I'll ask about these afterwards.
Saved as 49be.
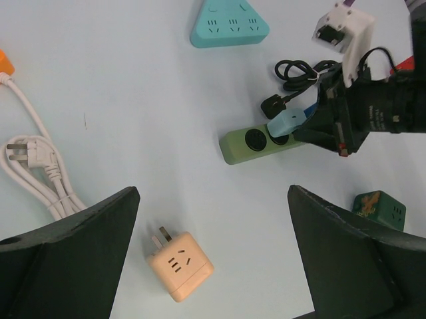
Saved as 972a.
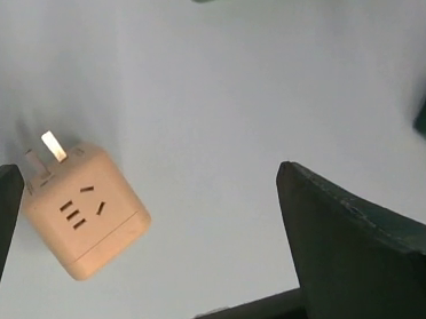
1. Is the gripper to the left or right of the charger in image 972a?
right
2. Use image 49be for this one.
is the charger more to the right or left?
right
